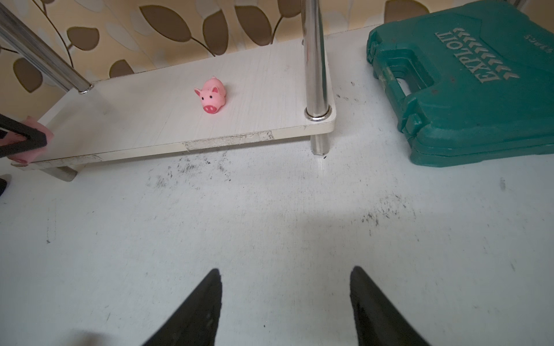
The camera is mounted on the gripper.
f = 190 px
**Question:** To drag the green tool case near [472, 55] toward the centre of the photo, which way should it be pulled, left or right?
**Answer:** left

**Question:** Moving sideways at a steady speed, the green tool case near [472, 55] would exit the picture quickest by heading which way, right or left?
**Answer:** right

